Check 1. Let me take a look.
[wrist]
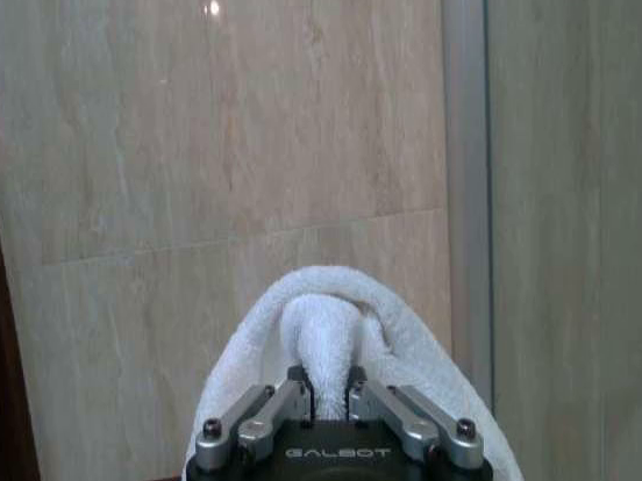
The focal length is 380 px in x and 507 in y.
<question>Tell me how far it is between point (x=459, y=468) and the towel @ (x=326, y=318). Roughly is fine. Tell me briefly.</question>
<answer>Between point (x=459, y=468) and the towel @ (x=326, y=318), the distance is 89 mm.</answer>
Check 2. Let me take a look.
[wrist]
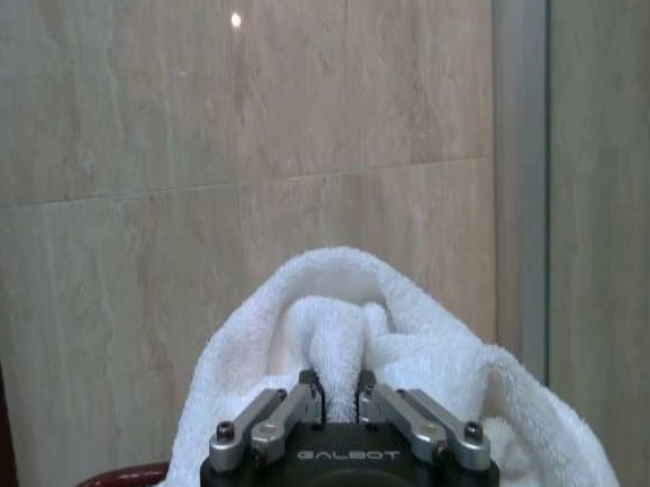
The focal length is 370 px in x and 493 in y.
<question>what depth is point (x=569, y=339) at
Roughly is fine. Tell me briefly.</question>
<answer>Point (x=569, y=339) is at a depth of 398 mm.</answer>
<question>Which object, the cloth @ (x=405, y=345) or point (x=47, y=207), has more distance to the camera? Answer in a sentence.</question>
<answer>Depth comparison of the cloth @ (x=405, y=345) and point (x=47, y=207): the farther is point (x=47, y=207).</answer>
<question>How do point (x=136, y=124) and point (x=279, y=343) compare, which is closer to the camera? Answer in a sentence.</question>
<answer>When point (x=136, y=124) and point (x=279, y=343) are compared by distance to the camera, the closer is point (x=279, y=343).</answer>
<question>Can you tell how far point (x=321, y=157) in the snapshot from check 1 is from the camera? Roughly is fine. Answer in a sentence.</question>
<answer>Looking through the camera, point (x=321, y=157) in the snapshot from check 1 is about 431 mm away.</answer>
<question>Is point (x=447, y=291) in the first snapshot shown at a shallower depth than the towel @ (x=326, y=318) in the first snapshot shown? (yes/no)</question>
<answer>no</answer>
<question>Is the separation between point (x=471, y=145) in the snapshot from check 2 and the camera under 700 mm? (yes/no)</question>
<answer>yes</answer>
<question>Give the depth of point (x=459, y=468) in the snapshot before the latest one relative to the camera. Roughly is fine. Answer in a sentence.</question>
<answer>Point (x=459, y=468) in the snapshot before the latest one appears at a camera distance of 125 mm.</answer>
